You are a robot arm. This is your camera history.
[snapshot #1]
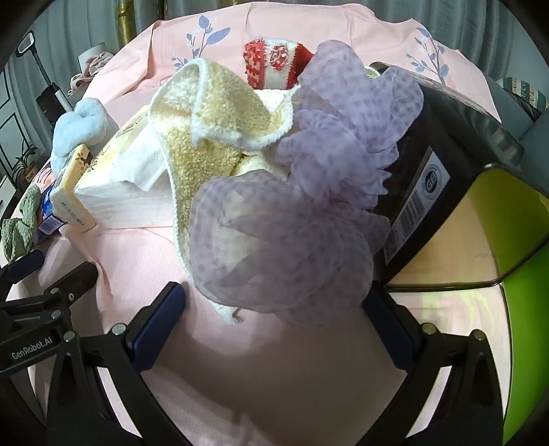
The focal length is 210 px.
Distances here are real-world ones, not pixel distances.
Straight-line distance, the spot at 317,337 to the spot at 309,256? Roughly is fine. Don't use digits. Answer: forty-nine millimetres
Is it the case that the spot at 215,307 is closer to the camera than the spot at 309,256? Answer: no
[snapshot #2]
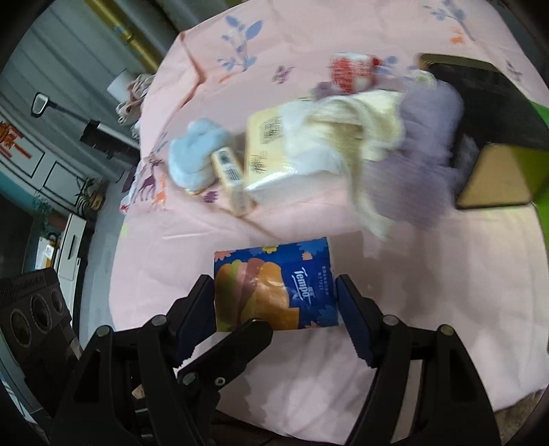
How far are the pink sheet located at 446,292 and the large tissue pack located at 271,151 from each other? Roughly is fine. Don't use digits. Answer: two hundred millimetres
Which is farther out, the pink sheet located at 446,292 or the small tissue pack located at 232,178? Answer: the small tissue pack
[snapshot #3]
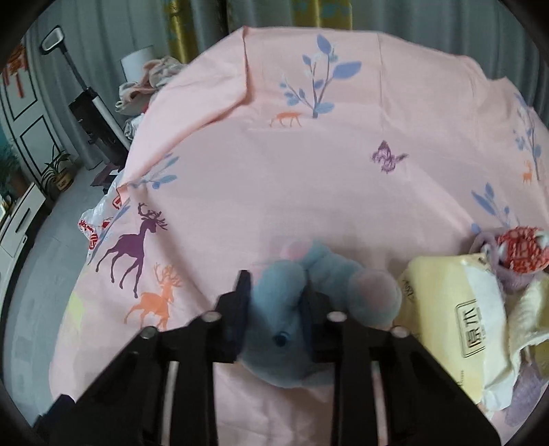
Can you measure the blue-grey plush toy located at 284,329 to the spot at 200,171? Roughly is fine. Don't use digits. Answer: two hundred forty-one millimetres
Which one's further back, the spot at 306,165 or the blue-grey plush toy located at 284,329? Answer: the spot at 306,165
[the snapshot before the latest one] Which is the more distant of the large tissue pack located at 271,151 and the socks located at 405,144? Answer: the large tissue pack
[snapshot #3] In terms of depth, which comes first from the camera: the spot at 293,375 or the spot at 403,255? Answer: the spot at 293,375
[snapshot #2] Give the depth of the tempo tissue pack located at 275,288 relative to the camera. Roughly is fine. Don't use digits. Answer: one hundred seven millimetres
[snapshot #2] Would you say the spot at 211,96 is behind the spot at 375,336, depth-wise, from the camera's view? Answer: yes
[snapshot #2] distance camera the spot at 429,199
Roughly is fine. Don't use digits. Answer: one hundred fifteen millimetres
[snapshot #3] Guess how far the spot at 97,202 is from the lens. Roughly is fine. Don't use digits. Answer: nine hundred ninety-three millimetres
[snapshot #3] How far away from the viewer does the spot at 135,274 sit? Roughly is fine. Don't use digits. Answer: one hundred seventy-four millimetres
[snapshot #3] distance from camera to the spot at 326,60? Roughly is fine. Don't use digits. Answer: three hundred nine millimetres
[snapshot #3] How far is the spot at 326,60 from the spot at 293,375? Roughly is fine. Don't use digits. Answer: four hundred sixty-two millimetres
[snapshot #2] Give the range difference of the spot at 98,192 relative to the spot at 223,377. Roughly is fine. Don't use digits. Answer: one thousand five hundred forty-five millimetres
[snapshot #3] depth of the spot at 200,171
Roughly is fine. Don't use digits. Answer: two hundred sixty-nine millimetres
